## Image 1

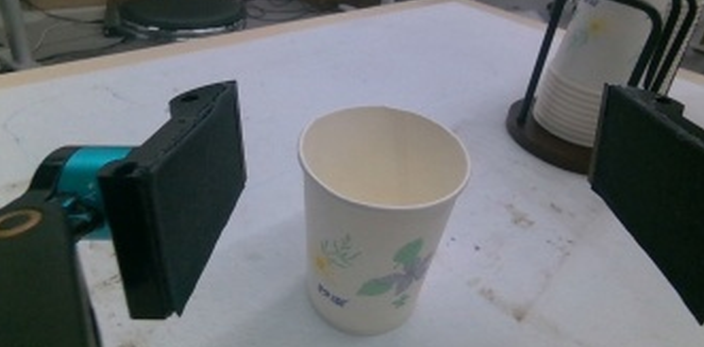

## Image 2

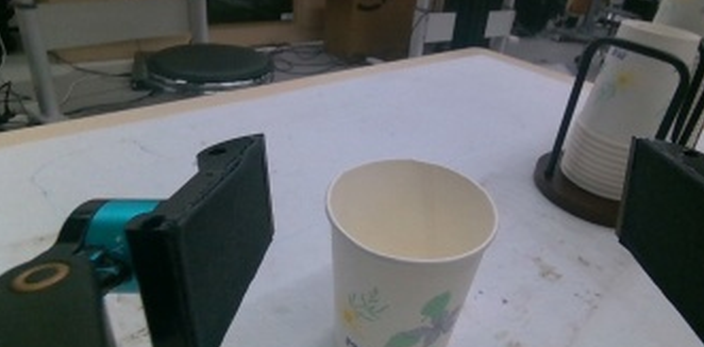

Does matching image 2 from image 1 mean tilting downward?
no

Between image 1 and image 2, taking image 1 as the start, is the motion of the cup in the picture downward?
yes

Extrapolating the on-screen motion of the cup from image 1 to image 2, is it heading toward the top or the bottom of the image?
the bottom

